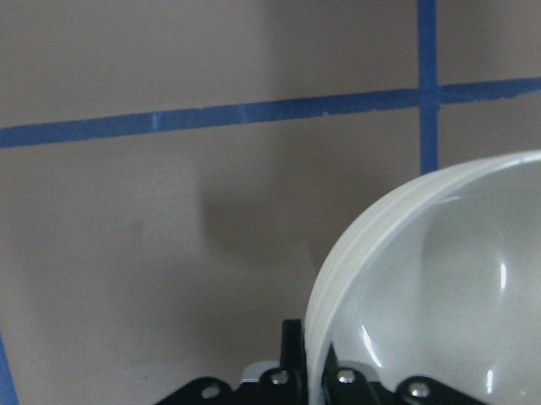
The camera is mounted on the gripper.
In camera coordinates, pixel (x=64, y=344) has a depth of 22.4 cm.
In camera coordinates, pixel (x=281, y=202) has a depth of 21.5 cm.
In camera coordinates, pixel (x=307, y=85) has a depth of 20.2 cm.
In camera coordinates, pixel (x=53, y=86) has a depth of 19.1 cm.
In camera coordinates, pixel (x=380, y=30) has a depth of 19.9 cm.
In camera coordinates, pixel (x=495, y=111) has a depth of 21.7 cm.
